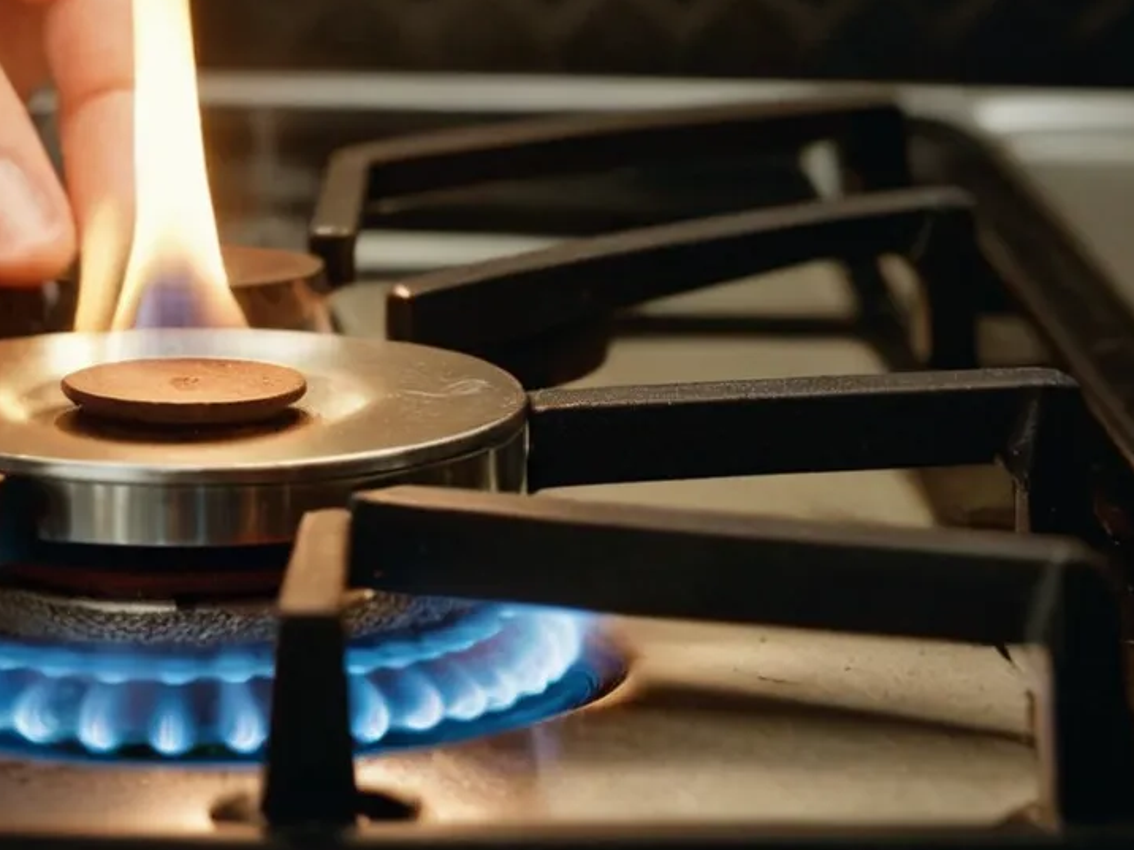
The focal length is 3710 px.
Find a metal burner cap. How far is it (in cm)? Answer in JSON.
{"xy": [190, 470], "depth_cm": 49.5}
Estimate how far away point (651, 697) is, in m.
0.521
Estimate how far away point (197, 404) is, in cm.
51.4
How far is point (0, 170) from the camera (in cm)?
64.1
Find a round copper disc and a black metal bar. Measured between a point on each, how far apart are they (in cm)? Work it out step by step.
Round copper disc: pixel (184, 391), depth ~ 52.1 cm
Black metal bar: pixel (787, 591), depth ~ 46.5 cm
Difference in the image plane ~ 8.5 cm
Depth difference = 52.1 - 46.5 = 5.6 cm
Total distance = sqrt(difference in the image plane**2 + depth difference**2) = sqrt(8.5**2 + 5.6**2) = 10.2 cm
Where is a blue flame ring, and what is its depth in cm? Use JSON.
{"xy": [192, 690], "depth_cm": 49.6}
